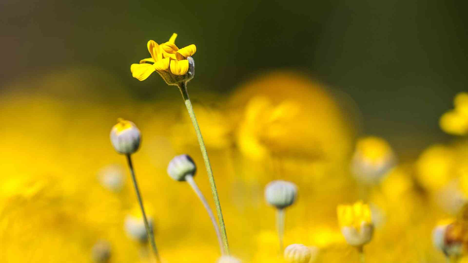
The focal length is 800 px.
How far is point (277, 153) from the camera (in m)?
0.321
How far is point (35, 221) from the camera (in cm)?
30.8
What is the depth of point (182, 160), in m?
0.250
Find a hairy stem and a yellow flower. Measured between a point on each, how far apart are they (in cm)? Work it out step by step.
Hairy stem: pixel (208, 164), depth ≈ 21.8 cm
Yellow flower: pixel (164, 61), depth ≈ 23.6 cm
Difference in the image plane ≈ 3.2 cm
Depth difference = 23.6 - 21.8 = 1.8 cm
Distance = √(difference in the image plane² + depth difference²) = √(3.2² + 1.8²) = 3.7 cm
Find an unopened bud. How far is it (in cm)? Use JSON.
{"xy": [125, 137], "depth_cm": 24.8}
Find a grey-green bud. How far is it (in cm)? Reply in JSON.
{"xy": [178, 77], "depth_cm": 24.0}
